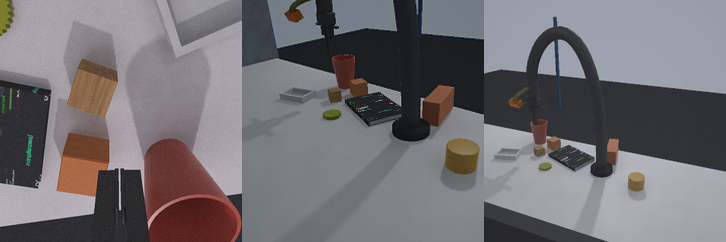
1. If you measured from the camera, would the cube located at (83, 164) or the cup located at (180, 182) be closer? Answer in JSON.
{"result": "cup"}
2. Report the point-to-point distance between the cube located at (83, 164) and the cup located at (180, 182). Use cm. Answer in JSON.
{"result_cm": 9.3}
3. What distance separates point (188, 222) from the camera in cm? Answer in JSON.
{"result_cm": 25.4}
4. Tell me the distance between the camera and the block located at (93, 88). Use cm. Answer in JSON.
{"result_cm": 22.1}
5. How far off is point (234, 71) from whoever took this picture in cm? Answer in JSON.
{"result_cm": 25.6}
6. what depth is point (69, 89) at
Use cm. Answer in JSON.
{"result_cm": 25.8}
7. Work out how far point (168, 56) is from the camera's viewpoint. Use cm. Answer in JSON.
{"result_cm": 24.7}
